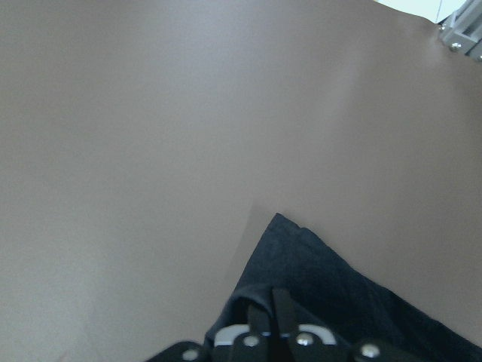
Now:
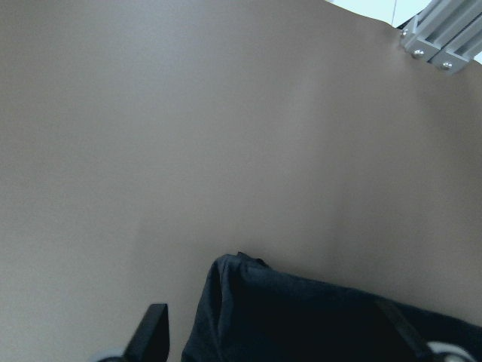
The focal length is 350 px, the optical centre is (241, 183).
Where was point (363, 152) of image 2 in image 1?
[401, 141]
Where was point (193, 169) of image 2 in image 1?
[239, 150]
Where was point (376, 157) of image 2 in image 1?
[414, 147]
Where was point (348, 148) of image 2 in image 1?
[386, 137]
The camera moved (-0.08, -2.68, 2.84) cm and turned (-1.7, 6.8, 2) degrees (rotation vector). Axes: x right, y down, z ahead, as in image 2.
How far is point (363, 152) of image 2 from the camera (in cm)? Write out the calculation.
Match in image 1: (401, 141)
Lens distortion: small
With the camera's turn undone = (401, 141) rotated by (1.7, -6.8, -2) degrees = (352, 128)
Shift in y = 128 - 152 = -24 px
Pixels from centre = 128 - 183 = -55 px
Depth = (focal length * move down - pixels from centre * move ahead) / shift = (350 * (-2.68) - (-55) * 2.84) / (-24) = (-938 - (-156.2)) / (-24) = -781.8 / (-24) = 32.6 cm
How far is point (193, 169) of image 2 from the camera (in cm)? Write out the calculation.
Match in image 1: (239, 150)
Lens distortion: small
With the camera's turn undone = (239, 150) rotated by (1.7, -6.8, -2) degrees = (196, 140)
Shift in y = 140 - 169 = -29 px
Pixels from centre = 140 - 183 = -43 px
Depth = (focal length * move down - pixels from centre * move ahead) / shift = (350 * (-2.68) - (-43) * 2.84) / (-29) = (-938 - (-122.12)) / (-29) = -815.88 / (-29) = 28.1 cm
